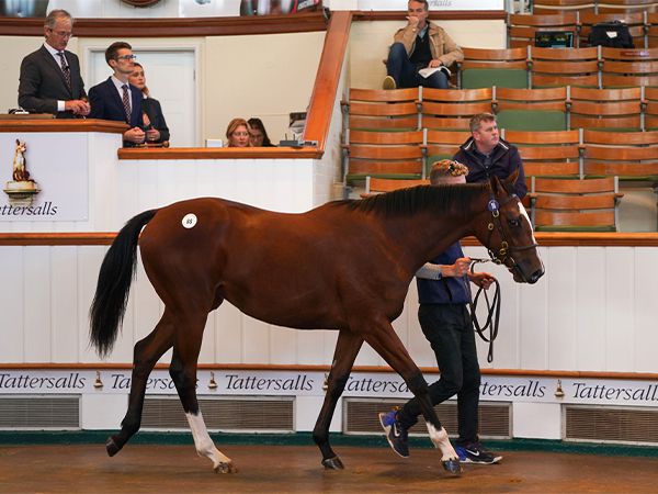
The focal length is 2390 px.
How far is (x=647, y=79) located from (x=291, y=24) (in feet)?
12.4

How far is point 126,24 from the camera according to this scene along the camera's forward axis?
25340mm

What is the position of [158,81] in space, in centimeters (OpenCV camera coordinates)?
(-183, -177, 2556)

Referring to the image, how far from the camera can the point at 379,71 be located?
78.4 ft

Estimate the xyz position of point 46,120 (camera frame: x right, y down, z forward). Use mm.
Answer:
(-1798, -806, 15196)

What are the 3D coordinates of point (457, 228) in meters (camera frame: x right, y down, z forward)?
(0.68, -0.10, 12.59)

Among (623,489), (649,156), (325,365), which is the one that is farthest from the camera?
(649,156)

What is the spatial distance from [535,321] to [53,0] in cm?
1276

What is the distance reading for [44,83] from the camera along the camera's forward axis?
54.0ft

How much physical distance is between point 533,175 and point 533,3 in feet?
30.9

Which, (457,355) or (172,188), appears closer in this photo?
(457,355)

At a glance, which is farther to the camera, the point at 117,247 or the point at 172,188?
the point at 172,188

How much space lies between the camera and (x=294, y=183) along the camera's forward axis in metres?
15.7

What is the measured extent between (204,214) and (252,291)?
0.49 meters

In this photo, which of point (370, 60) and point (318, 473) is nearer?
point (318, 473)

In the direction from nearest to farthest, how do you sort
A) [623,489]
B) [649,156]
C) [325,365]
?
[623,489], [325,365], [649,156]

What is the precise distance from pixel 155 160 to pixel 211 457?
3.52 metres

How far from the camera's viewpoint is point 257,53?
25.0 metres

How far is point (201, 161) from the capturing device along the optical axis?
15793mm

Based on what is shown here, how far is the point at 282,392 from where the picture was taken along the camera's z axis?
14.7 metres

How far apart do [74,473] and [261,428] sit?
2.22m

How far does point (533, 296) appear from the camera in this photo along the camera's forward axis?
46.3 ft

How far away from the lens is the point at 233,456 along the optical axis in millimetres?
13894
